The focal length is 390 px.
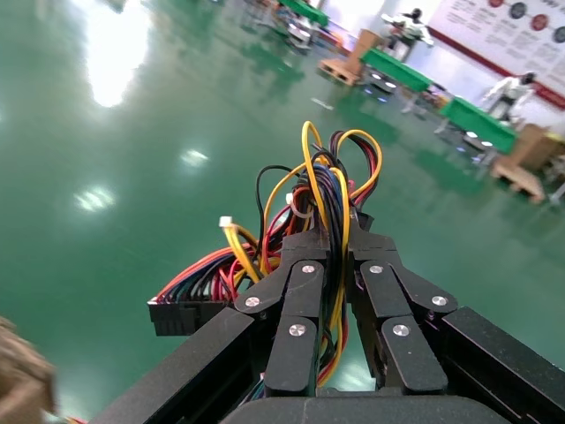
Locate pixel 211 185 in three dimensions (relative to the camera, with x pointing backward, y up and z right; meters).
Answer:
(-2.592, 0.177, -0.466)

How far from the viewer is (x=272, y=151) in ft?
10.85

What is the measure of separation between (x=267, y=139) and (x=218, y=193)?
41.93 inches

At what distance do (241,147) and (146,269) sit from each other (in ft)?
5.03

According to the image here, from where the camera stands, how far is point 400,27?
20.291 ft

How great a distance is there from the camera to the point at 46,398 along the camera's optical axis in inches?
16.37

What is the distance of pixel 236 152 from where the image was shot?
3049 mm

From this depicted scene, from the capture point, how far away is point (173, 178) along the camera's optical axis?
8.055ft

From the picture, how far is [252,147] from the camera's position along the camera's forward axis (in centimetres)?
321.3

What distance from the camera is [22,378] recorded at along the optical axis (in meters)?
0.41

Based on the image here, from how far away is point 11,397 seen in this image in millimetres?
384

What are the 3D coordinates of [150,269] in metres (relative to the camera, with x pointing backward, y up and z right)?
(-1.866, -0.275, -0.622)

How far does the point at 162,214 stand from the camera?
218.9 cm

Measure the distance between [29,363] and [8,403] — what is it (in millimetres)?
39

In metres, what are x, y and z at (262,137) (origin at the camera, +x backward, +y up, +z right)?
(-3.432, 0.658, -0.170)

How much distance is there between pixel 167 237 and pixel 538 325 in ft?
9.51
